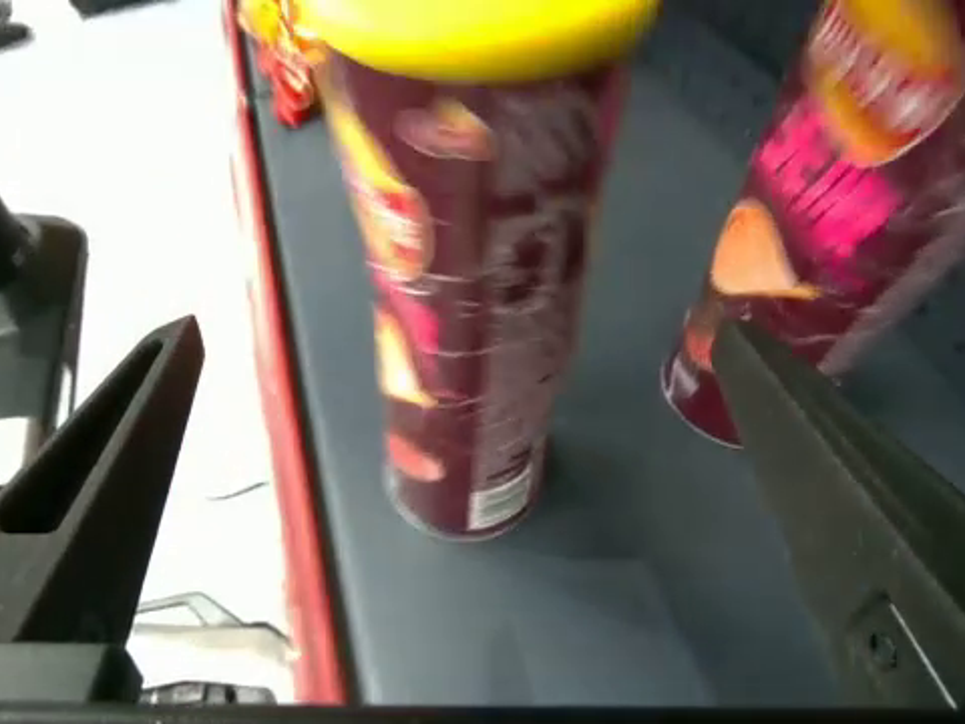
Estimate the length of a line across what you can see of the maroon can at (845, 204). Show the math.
Physical size ≈ 7.0 cm
Edge pixels: (751, 158), (959, 259)
Apparent size = sqrt((959 - 751)^2 + (259 - 158)^2) = 231 px
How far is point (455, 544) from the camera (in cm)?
27.7
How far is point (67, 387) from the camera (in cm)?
47.0
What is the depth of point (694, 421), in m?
0.289
